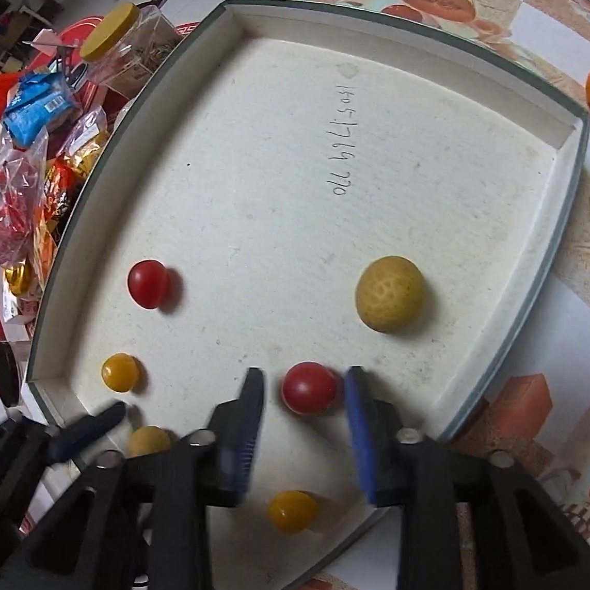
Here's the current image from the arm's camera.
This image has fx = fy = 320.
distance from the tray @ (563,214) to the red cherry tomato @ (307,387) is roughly 12 centimetres
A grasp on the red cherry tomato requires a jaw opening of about 2 centimetres.
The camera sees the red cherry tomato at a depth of 12 centimetres.
